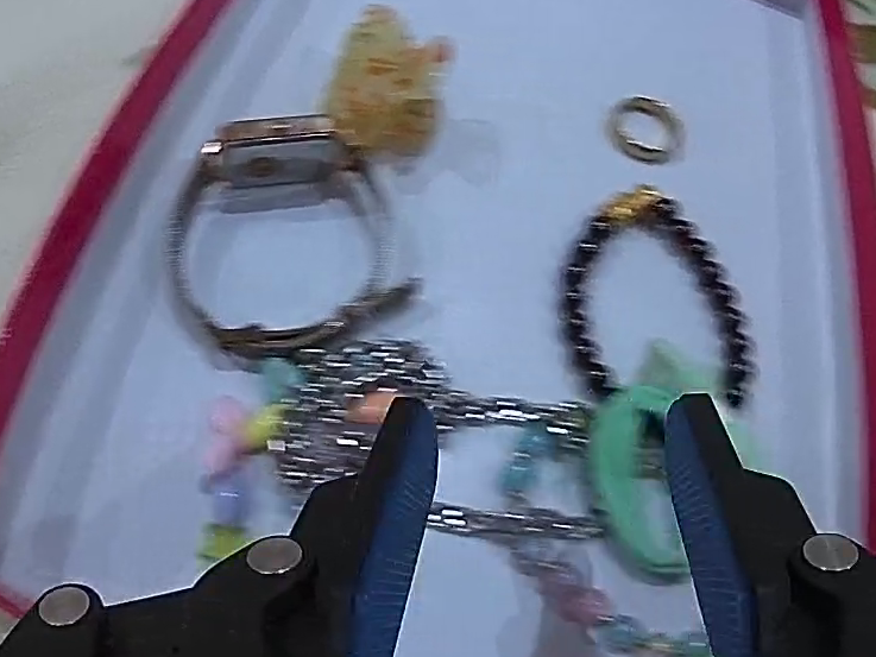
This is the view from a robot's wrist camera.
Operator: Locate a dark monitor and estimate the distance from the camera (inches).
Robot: I can't find the dark monitor in this picture.
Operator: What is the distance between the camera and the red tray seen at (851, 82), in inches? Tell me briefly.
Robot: 10.6 in, roughly.
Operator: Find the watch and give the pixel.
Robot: (290, 237)
